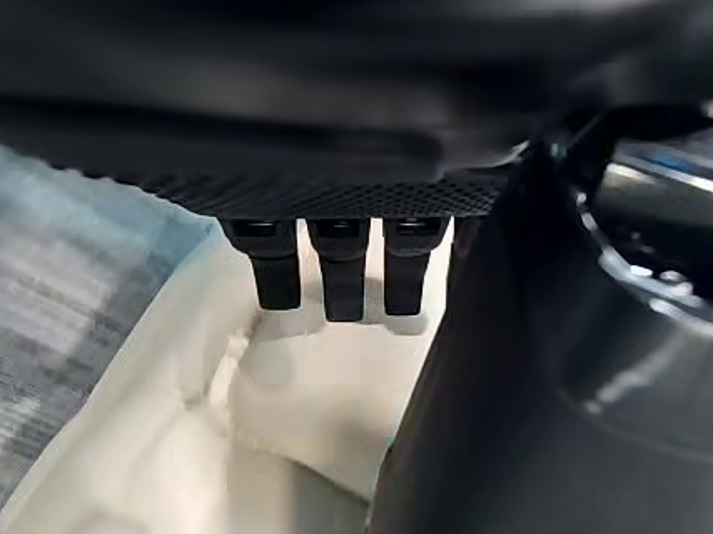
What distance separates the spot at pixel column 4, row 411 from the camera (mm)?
Around 595 mm.
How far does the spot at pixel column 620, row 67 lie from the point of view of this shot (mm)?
It's 50 mm away.
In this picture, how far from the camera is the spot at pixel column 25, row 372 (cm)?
The camera is 60.8 cm from the spot at pixel column 25, row 372.
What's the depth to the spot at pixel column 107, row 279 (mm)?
The spot at pixel column 107, row 279 sits about 645 mm away.
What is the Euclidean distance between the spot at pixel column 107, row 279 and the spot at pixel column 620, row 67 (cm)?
I get 68.3 cm.
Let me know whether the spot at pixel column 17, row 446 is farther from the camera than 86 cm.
No
